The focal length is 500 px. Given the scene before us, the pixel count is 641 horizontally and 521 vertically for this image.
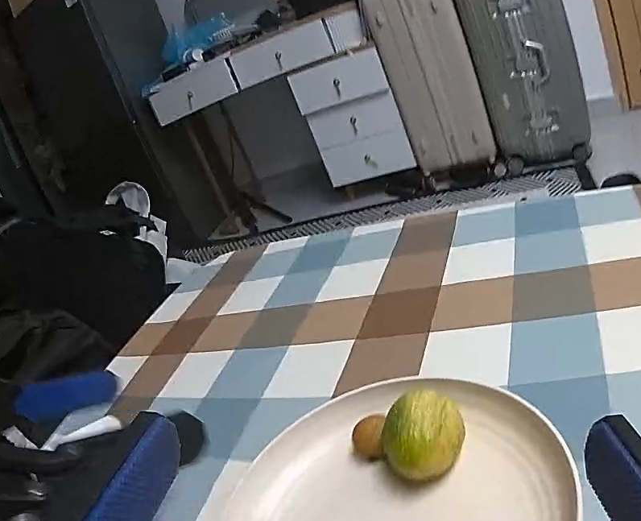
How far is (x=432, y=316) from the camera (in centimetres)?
39.9

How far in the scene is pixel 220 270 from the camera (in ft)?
2.206

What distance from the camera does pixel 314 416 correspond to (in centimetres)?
31.3

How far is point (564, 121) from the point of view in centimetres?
150.0

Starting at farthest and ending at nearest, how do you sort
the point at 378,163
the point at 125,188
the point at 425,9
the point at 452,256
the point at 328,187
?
the point at 328,187 → the point at 378,163 → the point at 425,9 → the point at 125,188 → the point at 452,256

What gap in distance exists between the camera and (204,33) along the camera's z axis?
2.055 metres

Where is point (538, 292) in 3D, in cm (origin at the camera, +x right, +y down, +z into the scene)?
(17.3, 2.5, 36.7)

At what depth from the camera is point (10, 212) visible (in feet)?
2.964

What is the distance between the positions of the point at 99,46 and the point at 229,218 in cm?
105.2

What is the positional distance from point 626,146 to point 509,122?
485 millimetres

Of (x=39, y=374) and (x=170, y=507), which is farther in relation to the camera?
(x=39, y=374)

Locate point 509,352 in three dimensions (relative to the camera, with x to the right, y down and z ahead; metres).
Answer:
(0.132, 0.064, 0.326)

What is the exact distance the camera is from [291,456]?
301 millimetres

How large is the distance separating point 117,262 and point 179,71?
1325 millimetres

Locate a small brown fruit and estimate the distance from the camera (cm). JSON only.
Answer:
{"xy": [369, 436], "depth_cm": 27.9}

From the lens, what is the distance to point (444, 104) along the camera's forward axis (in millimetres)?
1634

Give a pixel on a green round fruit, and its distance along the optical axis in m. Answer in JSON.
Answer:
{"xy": [423, 435], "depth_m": 0.244}

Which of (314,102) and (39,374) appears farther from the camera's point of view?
(314,102)

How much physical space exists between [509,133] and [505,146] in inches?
2.19
